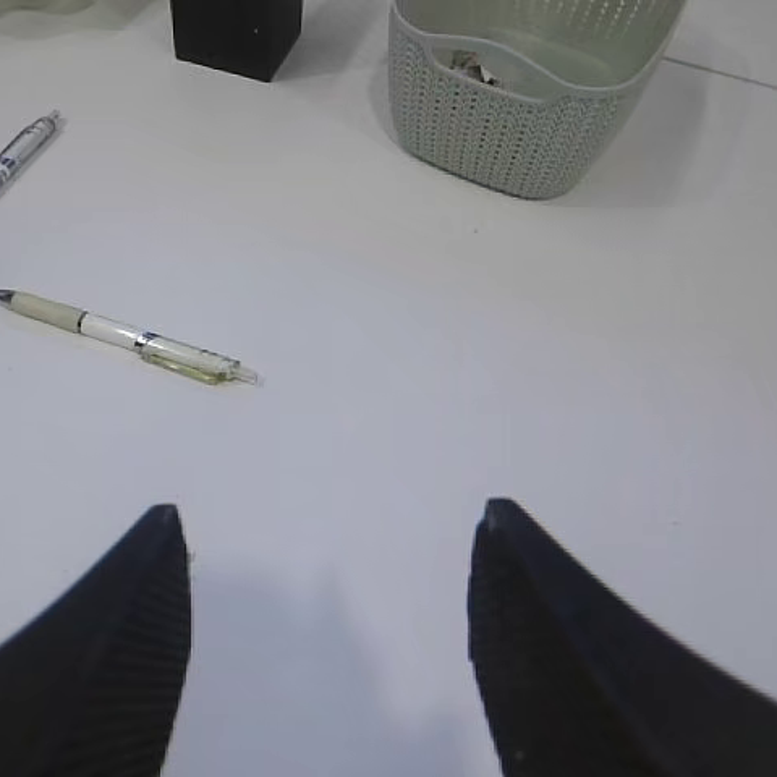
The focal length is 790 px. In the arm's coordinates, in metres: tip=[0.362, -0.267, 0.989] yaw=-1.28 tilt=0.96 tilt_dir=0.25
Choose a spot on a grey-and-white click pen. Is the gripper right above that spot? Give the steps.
Grey-and-white click pen: at (204, 365)
Going straight down, the gripper lands at: (279, 711)
Error right in the image ≈ -0.041 m
Error up in the image ≈ 0.160 m
Image right, in the arm's axes = (cos(yaw), sin(yaw)) = (cos(-1.28), sin(-1.28)) = (0.287, -0.958)
Image up, in the arm's axes = (-sin(yaw), cos(yaw)) = (0.958, 0.287)
Move = error right × image right + error up × image up = -0.041 × (0.287, -0.958) + 0.160 × (0.958, 0.287) = (0.142, 0.085) m
Target = tip + move = (0.362, -0.267) + (0.142, 0.085) = (0.504, -0.182) m
Distance to move = √(0.142² + 0.085²) = 0.165 m
Lined up (within 0.02 m)? 0.165 ≥ 0.02, so no
